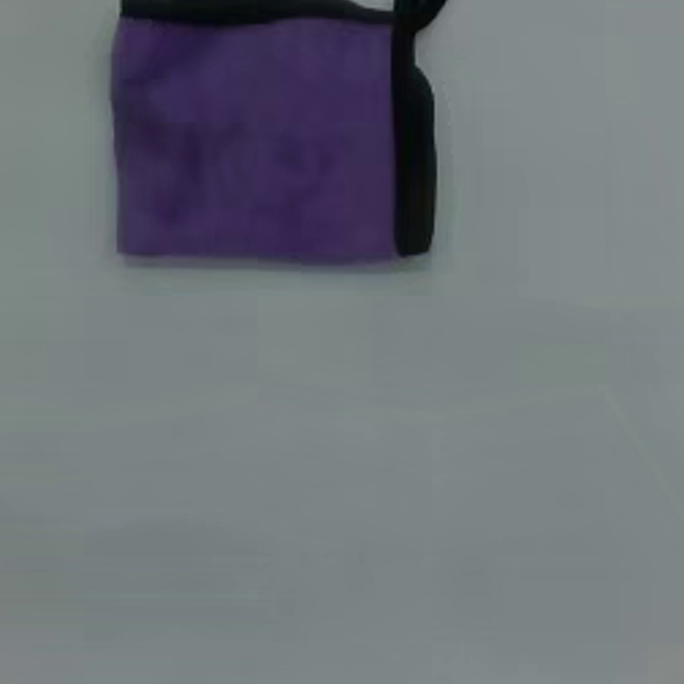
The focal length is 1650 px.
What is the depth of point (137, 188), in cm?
59.3
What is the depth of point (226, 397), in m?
0.551
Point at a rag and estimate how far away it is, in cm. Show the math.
Location: (267, 128)
Opposite edges: (112, 109), (435, 109)
Size in pixels = 435 - 112 = 323 px
True size ~ 11.9 cm
Distance = focal length * true size / size in pixels = 1650 * 11.9 / 323 = 60.8 cm
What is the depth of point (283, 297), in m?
0.571
